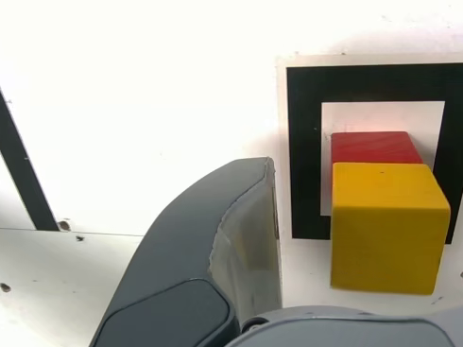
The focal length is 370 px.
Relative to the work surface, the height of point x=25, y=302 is 0mm.
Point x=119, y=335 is 153mm above the work surface.
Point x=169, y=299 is 145mm above the work surface.
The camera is 193mm above the work surface.
